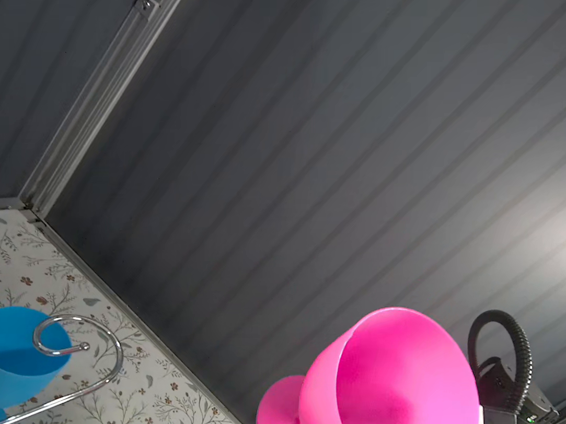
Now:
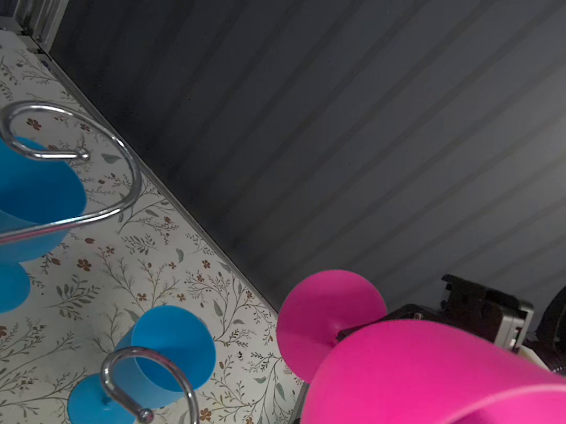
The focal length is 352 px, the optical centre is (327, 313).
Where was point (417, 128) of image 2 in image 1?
[350, 263]
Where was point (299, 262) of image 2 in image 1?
[261, 376]
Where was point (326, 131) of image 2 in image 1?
[278, 268]
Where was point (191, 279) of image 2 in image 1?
[159, 402]
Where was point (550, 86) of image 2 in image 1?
[444, 231]
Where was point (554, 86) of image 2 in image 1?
[447, 231]
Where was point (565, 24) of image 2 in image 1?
[445, 192]
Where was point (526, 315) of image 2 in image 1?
moved
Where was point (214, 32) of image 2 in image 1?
[185, 202]
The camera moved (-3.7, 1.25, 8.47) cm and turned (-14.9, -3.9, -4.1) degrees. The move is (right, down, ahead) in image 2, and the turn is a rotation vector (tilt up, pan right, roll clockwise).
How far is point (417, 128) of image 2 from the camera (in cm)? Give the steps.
In image 1: (350, 263)
Lens distortion: small, but non-square pixels can throw off triangulation
Estimated depth ~ 54.3 cm
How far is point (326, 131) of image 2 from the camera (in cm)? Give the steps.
In image 1: (278, 268)
Lens distortion: small, but non-square pixels can throw off triangulation
Estimated depth ~ 57.7 cm
